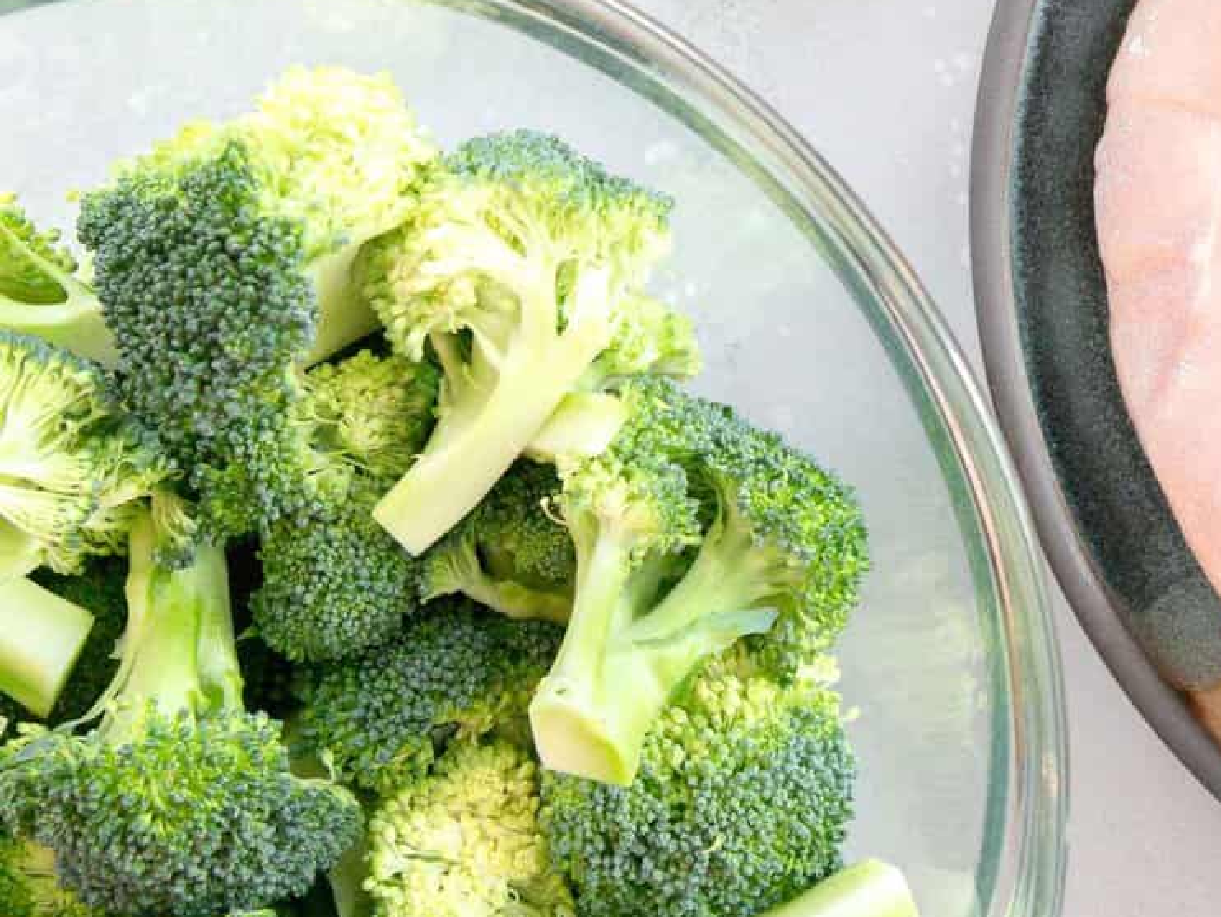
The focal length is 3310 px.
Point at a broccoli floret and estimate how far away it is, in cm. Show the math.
Location: (502, 307)
Endpoints: (408, 552), (565, 147)
Apparent size = sqrt((565 - 408)^2 + (552 - 147)^2) = 434 px
Physical size ≈ 6.7 cm
Depth = focal length * physical size / apparent size = 3310 * 6.7 / 434 = 51.1 cm
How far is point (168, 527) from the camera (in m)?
0.512
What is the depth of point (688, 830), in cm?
50.5
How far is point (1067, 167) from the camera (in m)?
0.566
